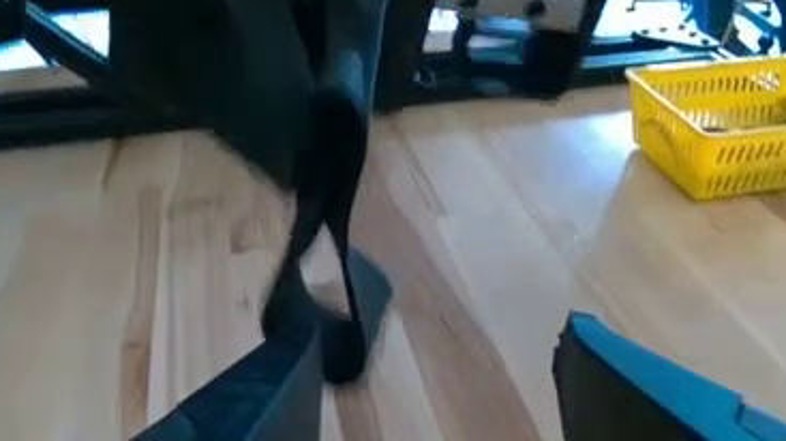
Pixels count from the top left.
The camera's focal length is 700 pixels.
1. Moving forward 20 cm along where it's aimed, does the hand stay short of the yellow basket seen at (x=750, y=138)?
Yes.
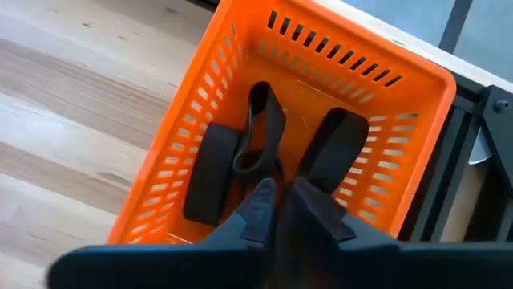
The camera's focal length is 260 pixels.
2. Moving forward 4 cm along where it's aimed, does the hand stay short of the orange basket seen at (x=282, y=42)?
Yes.
